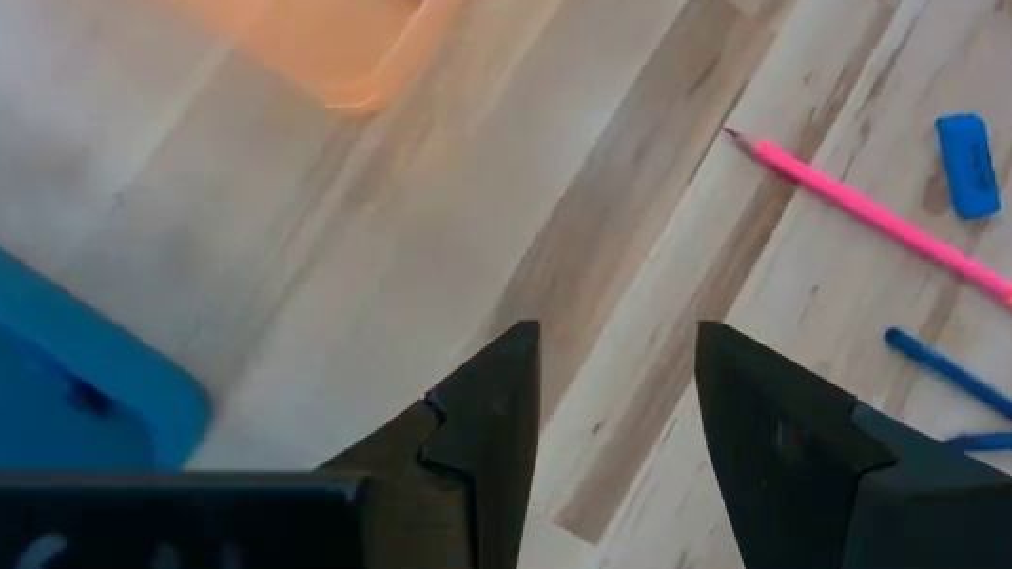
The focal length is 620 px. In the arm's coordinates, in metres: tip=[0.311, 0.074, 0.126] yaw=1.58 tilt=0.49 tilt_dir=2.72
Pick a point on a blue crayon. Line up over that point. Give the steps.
Blue crayon: pixel (900, 341)
Going straight down, the gripper lands at: (523, 324)
Offset right in the picture: about 0.177 m
Offset up in the picture: about -0.010 m
Picture right, in the arm's axes = (cos(yaw), sin(yaw)) = (cos(1.58), sin(1.58)) = (-0.009, 1.000)
Picture up, in the arm's axes = (-sin(yaw), cos(yaw)) = (-1.000, -0.009)
Move = offset right * picture right + offset up * picture up = 0.177 * (-0.009, 1.000) + (-0.010) * (-1.000, -0.009) = (0.008, 0.177) m
Goal = tip + move = (0.311, 0.074) + (0.008, 0.177) = (0.319, 0.251) m
Distance to move = sqrt(0.008^2 + 0.177^2) = 0.177 m
Lined up before the move (within 0.02 m)? 0.177 >= 0.02, so no
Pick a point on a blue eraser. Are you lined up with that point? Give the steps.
Blue eraser: pixel (959, 128)
Going straight down, the gripper lands at: (523, 324)
Offset right in the picture: about 0.212 m
Offset up in the picture: about 0.092 m
Picture right, in the arm's axes = (cos(yaw), sin(yaw)) = (cos(1.58), sin(1.58)) = (-0.009, 1.000)
Picture up, in the arm's axes = (-sin(yaw), cos(yaw)) = (-1.000, -0.009)
Move = offset right * picture right + offset up * picture up = 0.212 * (-0.009, 1.000) + 0.092 * (-1.000, -0.009) = (-0.094, 0.211) m
Goal = tip + move = (0.311, 0.074) + (-0.094, 0.211) = (0.217, 0.285) m
Distance to move = sqrt((-0.094)^2 + 0.211^2) = 0.231 m
Lined up (within 0.02 m)? 0.231 >= 0.02, so no
